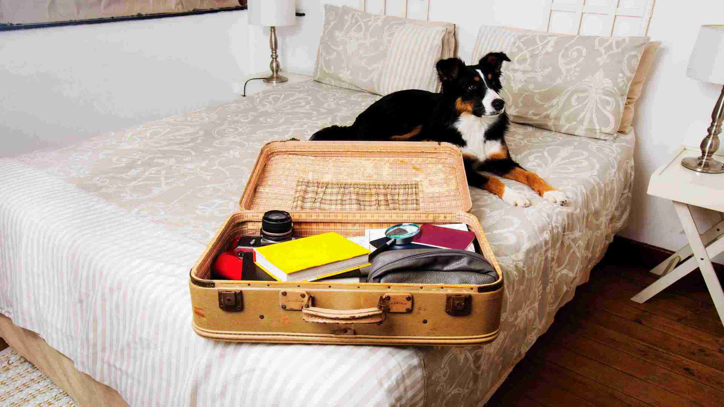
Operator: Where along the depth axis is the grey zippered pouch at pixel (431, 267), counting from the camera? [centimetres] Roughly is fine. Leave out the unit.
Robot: 116
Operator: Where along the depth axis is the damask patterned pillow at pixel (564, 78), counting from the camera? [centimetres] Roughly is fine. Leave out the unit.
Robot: 217
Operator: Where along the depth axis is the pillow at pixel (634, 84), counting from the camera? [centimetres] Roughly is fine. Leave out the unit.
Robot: 220
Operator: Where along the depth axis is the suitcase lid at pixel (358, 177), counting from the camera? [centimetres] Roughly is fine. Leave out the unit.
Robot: 170
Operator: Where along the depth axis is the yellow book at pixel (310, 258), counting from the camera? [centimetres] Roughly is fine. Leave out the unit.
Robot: 120
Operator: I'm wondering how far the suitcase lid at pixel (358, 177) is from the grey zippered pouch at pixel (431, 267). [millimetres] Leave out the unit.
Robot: 594
